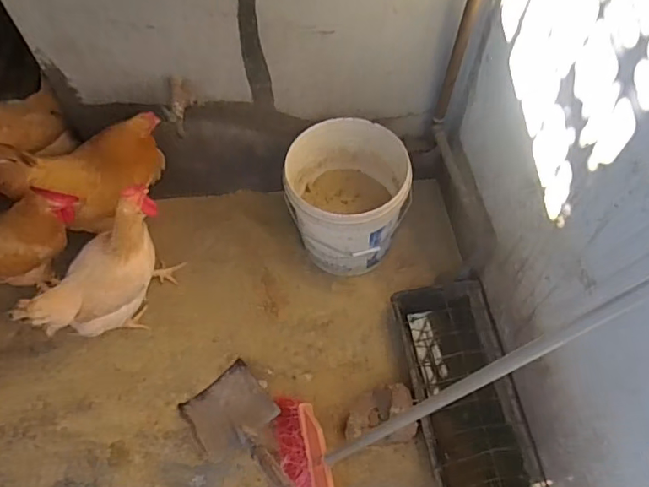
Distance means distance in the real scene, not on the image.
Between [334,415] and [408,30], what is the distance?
93.3 centimetres

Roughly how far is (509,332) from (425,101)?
63.9 centimetres

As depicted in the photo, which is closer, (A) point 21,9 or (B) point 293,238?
(A) point 21,9

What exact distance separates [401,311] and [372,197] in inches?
12.82

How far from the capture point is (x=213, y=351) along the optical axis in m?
1.400

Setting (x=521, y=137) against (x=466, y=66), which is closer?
(x=521, y=137)

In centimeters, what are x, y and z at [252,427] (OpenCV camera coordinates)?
(-16.6, 42.9, 120.7)

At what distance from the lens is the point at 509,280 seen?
4.029ft

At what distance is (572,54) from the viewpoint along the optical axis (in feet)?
2.836

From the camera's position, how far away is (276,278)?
1.495 m

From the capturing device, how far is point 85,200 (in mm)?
1297

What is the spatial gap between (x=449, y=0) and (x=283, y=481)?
103.6 centimetres

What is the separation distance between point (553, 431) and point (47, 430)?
47.52 inches

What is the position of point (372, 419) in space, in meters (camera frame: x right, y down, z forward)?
(0.116, 0.422, 1.238)

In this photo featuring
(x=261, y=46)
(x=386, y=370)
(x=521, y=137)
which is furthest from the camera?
(x=386, y=370)

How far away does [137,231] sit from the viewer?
47.72 inches

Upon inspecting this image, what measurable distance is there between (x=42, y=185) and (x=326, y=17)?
75.3 cm

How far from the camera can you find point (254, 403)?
126.6 centimetres

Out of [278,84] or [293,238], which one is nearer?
[278,84]

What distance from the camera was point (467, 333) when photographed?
1392 millimetres

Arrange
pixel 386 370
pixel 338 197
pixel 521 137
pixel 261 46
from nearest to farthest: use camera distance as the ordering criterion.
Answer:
pixel 521 137 < pixel 261 46 < pixel 386 370 < pixel 338 197

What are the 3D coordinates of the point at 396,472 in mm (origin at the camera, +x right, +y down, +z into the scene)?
(174, 553, 1238)

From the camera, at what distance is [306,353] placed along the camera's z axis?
1394mm
